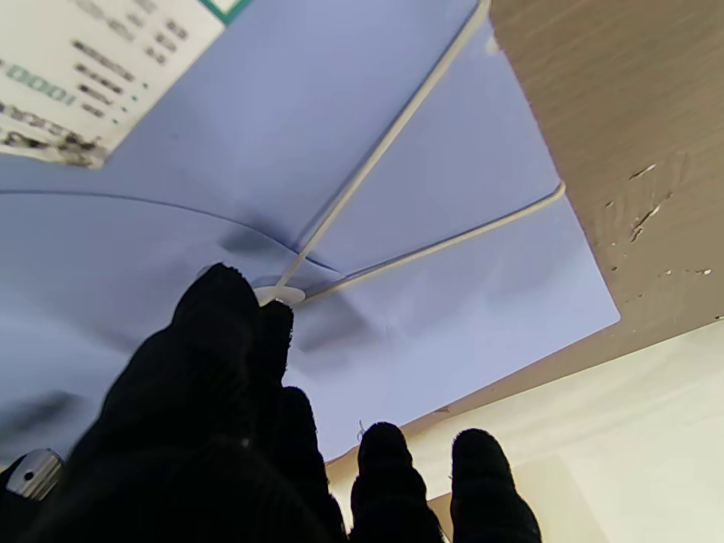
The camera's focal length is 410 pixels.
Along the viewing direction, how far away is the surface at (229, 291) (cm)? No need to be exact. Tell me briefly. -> It's roughly 9 cm from the lens.
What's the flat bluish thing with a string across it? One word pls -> Envelope
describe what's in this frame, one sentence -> Black gloved-looking fingers are at a round white button on a light blue envelope with a pale string running from it, and a printed white label or paper sits at the top left.
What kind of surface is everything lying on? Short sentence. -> It's lying on a brownish surface with some scuffs and chips.
